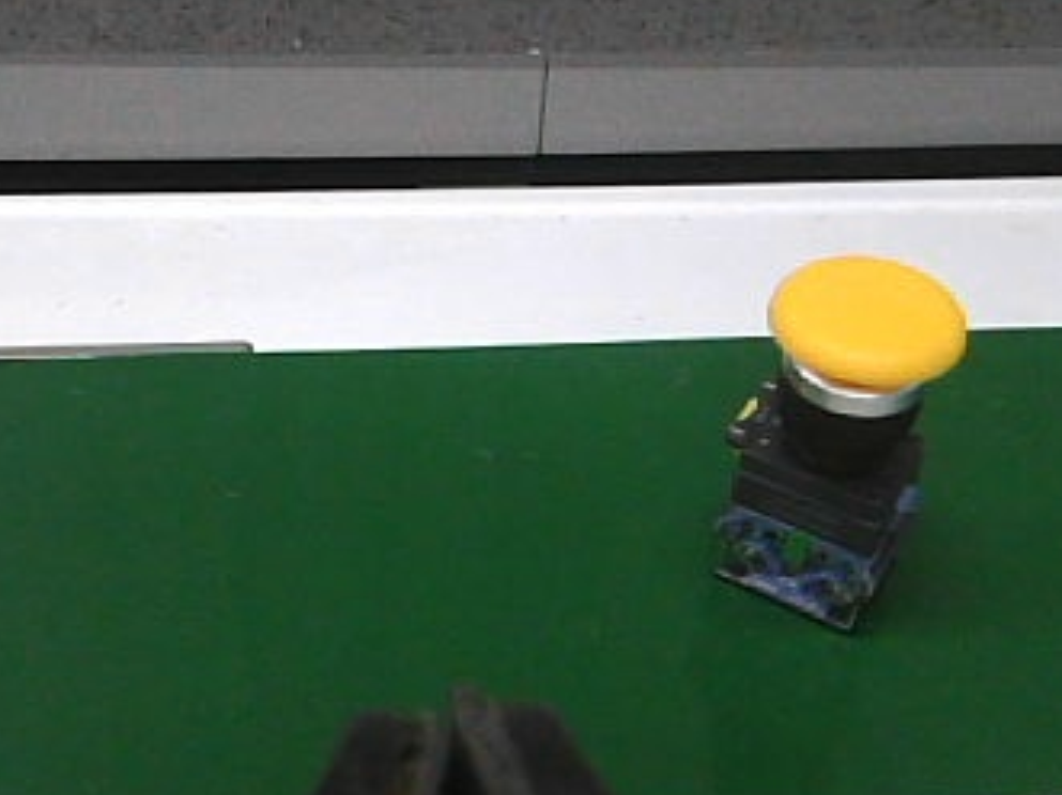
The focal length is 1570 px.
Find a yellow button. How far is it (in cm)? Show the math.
Position in the image: (867, 322)
Edge pixels: (771, 323), (964, 323)
Apparent size = 964 − 771 = 193 px
Actual size ≈ 3.7 cm
Depth = focal length × actual size / apparent size = 1570 × 3.7 / 193 = 30.1 cm
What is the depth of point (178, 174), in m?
0.591
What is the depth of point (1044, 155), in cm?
60.7
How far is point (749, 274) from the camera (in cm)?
55.7
